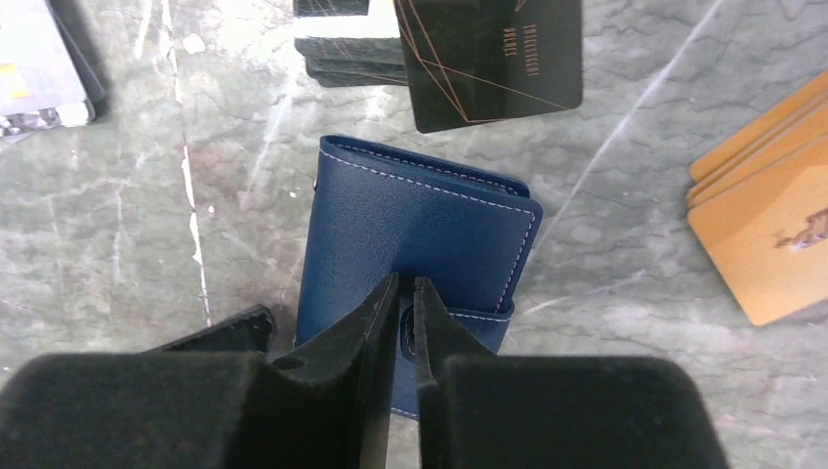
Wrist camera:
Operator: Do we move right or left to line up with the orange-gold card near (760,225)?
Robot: Right.
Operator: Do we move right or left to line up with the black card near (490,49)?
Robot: Right.
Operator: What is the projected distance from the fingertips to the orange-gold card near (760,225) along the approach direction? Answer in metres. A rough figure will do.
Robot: 0.01 m.
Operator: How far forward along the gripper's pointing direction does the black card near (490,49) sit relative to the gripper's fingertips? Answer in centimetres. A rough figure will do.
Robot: 4 cm.
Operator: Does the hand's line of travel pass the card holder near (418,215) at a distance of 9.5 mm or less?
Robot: No.
